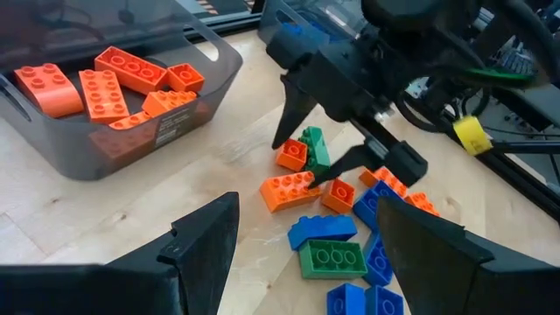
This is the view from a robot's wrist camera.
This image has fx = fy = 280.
the green block at (331, 258) est. width ... 3.6 cm
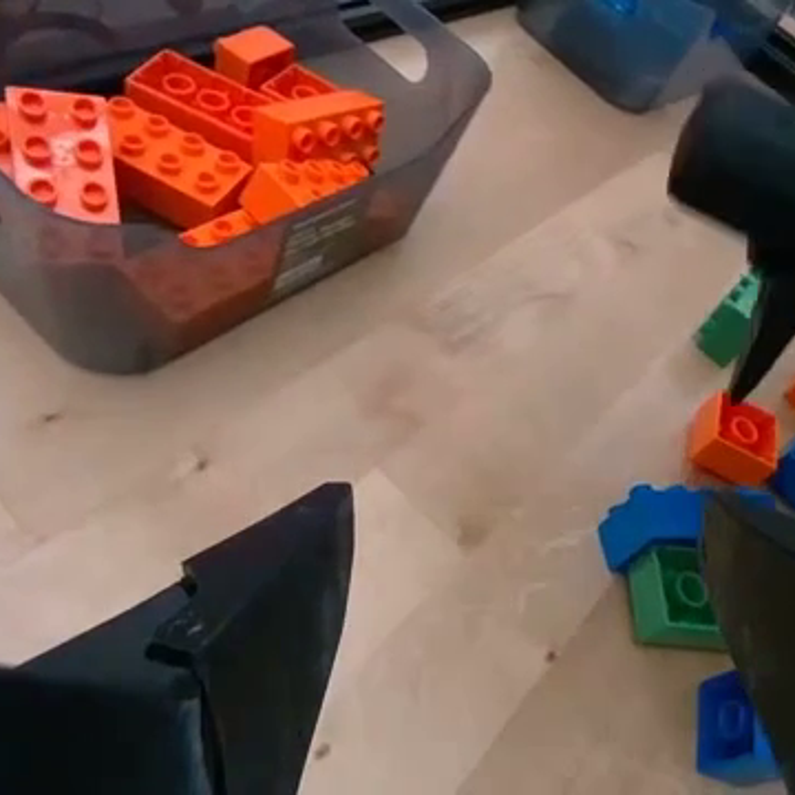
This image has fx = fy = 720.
the orange brick at (184, 175) est. width ... 3.4 cm
